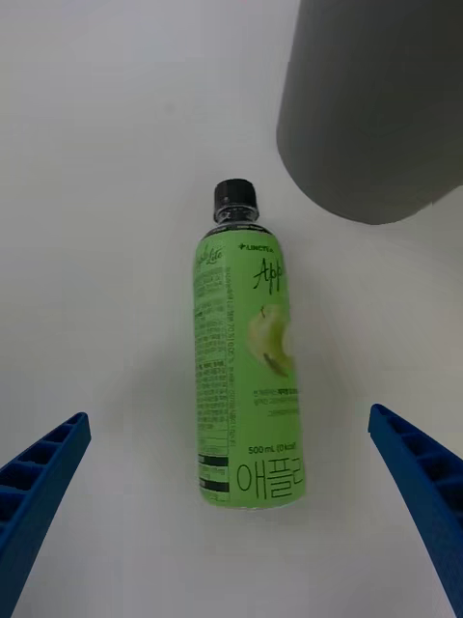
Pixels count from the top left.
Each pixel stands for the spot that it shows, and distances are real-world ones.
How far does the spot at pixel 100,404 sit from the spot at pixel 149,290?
~88 mm
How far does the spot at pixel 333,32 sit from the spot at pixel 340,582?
~329 mm
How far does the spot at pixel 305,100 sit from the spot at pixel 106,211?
~165 mm
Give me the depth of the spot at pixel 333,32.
~191 mm
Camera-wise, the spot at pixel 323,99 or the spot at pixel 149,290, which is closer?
The spot at pixel 323,99
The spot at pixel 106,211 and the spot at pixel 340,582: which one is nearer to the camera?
The spot at pixel 340,582
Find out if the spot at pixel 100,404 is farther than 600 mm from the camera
No
